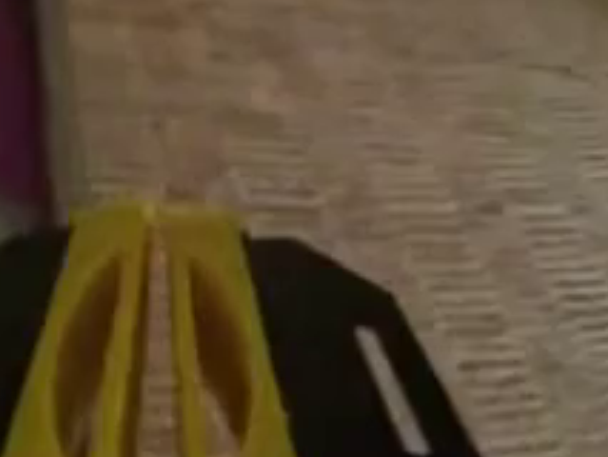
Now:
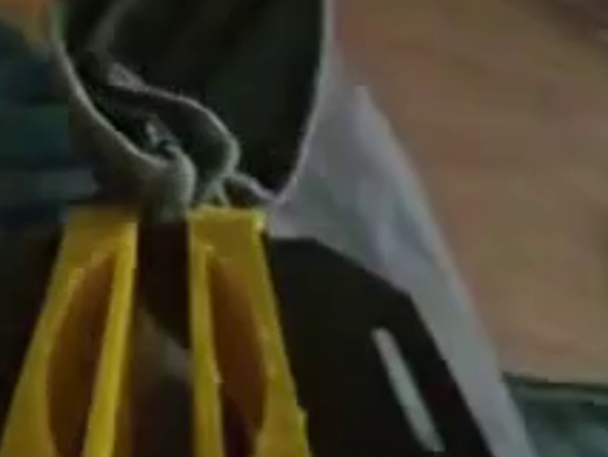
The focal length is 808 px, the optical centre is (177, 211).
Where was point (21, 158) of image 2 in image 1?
out of view
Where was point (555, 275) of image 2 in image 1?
out of view
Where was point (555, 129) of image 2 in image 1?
out of view
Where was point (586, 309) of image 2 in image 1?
out of view
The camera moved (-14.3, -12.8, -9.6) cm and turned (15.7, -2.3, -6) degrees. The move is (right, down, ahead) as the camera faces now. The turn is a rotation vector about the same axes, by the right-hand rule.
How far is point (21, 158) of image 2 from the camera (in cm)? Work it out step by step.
Match in image 1: out of view, so can't triangulate
Depth ≈ 54.2 cm
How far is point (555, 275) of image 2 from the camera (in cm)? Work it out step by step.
Match in image 1: out of view, so can't triangulate
Depth ≈ 79.4 cm
